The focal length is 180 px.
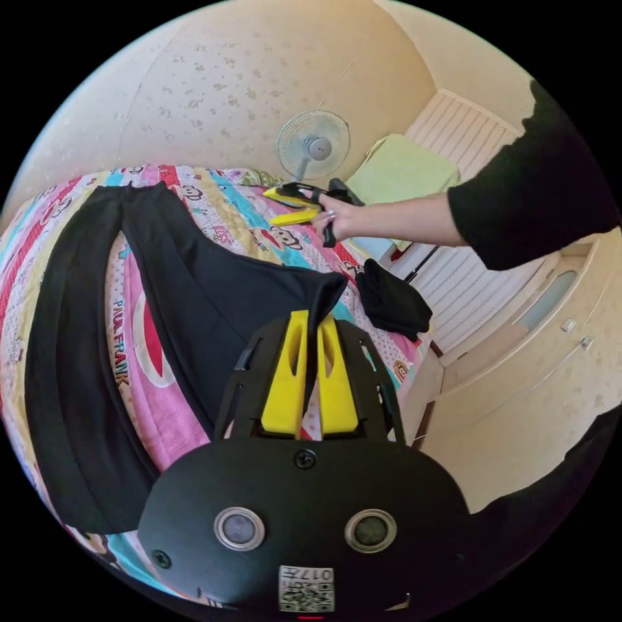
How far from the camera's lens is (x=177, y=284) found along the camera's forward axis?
0.333 m

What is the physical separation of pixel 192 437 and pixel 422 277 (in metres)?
2.442

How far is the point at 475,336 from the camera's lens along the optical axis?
1791 mm

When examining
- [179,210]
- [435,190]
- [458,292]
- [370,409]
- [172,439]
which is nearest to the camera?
[370,409]

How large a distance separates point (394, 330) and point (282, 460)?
26.00 inches

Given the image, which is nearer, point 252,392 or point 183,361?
point 252,392

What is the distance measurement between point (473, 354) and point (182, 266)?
106.05 inches

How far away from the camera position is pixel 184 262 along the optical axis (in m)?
0.371

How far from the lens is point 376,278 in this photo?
0.643 metres

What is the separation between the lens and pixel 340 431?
61mm

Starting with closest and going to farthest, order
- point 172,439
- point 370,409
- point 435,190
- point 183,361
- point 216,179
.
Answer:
point 370,409 < point 172,439 < point 183,361 < point 216,179 < point 435,190

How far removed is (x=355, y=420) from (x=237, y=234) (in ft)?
2.201

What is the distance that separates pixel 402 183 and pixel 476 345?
2100mm

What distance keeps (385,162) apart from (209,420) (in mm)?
2365

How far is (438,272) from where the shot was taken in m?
1.837

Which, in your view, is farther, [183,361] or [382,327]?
[382,327]

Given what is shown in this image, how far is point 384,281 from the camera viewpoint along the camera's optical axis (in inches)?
24.68

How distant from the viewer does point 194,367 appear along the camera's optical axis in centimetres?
26.1

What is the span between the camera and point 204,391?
0.814 feet

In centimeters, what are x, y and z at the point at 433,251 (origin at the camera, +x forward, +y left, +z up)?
(151.7, -119.4, 65.8)

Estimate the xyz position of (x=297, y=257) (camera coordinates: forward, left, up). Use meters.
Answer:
(0.661, 0.058, 0.224)

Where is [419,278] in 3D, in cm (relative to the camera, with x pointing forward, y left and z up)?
(200.9, -131.8, 47.6)
